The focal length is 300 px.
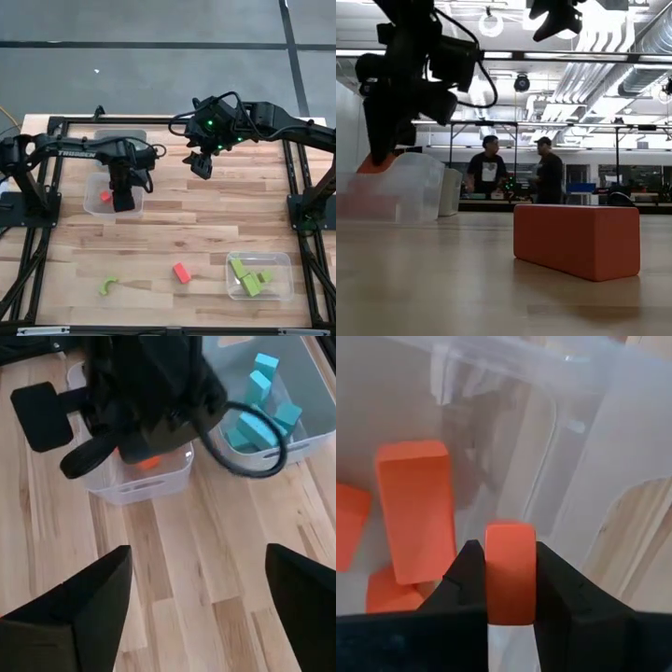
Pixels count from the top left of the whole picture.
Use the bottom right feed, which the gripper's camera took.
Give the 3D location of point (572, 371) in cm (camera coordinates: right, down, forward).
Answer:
(3.6, -7.0, 16.1)

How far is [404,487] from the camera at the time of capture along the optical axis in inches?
4.83

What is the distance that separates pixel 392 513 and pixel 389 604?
0.162ft

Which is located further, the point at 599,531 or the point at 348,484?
the point at 599,531

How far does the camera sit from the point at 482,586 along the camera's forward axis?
72 millimetres

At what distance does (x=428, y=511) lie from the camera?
130 mm

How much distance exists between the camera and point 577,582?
0.247ft

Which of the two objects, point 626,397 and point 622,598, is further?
point 622,598

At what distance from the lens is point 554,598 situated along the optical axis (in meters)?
0.07

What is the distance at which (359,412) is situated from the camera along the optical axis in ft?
0.45

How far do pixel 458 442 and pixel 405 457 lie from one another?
0.142 ft

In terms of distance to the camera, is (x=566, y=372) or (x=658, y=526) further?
(x=658, y=526)

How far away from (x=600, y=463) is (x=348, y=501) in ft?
0.48

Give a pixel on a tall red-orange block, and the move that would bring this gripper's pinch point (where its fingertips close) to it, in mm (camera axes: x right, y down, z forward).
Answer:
(414, 504), offset (-43, -20, 17)

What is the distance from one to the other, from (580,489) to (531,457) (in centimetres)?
4.2

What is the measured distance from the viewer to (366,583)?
17.6 centimetres

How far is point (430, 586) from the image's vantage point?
15.3cm

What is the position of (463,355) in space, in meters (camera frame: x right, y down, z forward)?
(-0.019, -0.070, 0.141)
